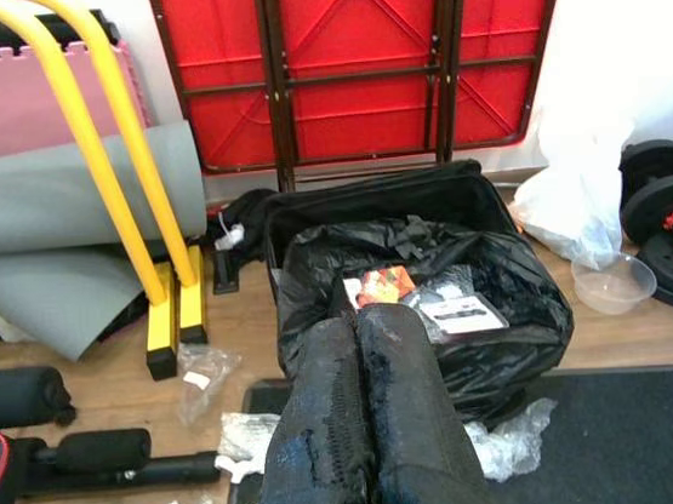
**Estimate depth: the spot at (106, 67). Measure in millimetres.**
816

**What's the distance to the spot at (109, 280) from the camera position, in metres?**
1.072

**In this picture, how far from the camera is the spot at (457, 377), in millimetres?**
822

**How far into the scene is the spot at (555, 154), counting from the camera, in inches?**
47.8

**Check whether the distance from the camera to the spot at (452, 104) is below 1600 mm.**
Yes.

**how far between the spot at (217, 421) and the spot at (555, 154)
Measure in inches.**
39.2

